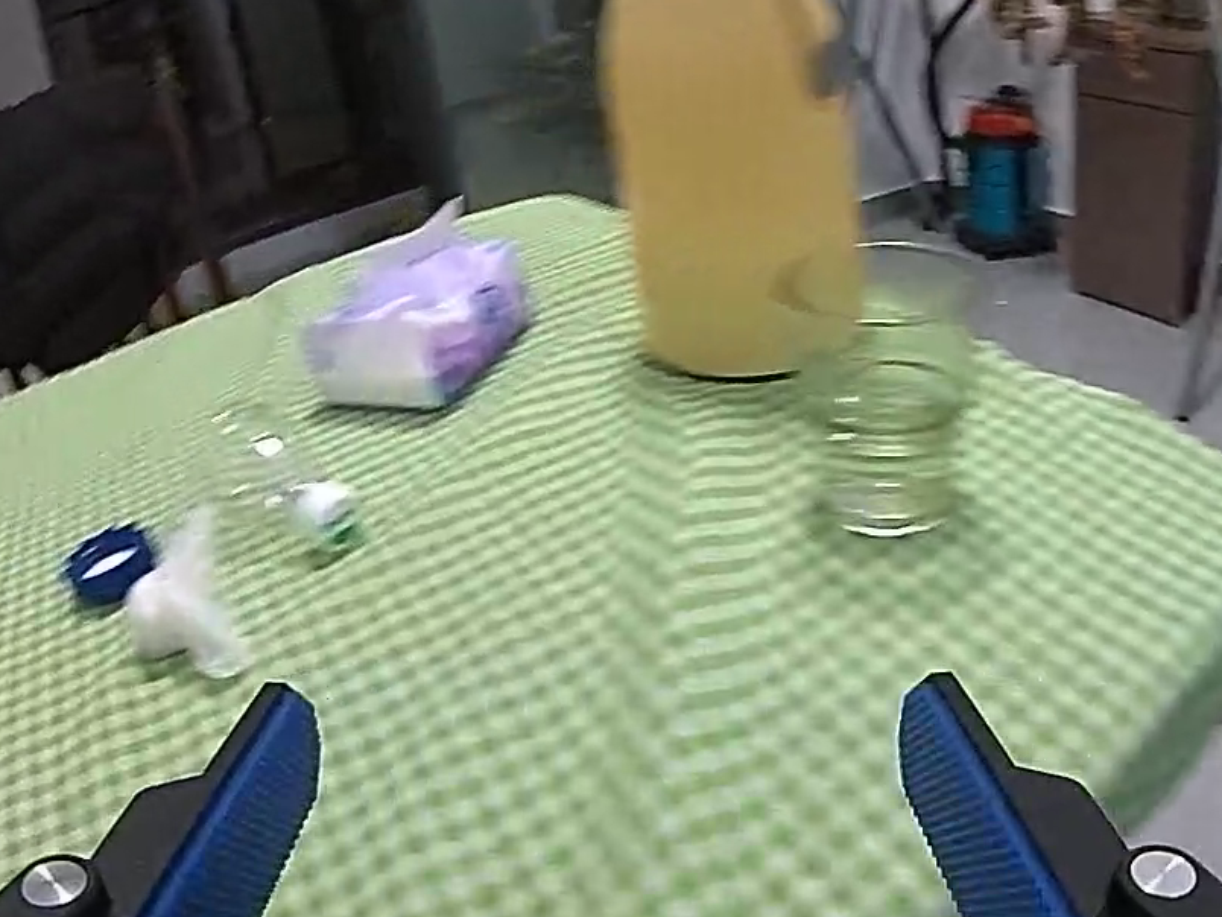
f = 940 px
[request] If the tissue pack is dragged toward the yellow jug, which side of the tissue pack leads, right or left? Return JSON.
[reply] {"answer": "right"}
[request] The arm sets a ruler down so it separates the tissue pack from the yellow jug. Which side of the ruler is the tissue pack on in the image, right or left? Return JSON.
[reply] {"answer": "left"}
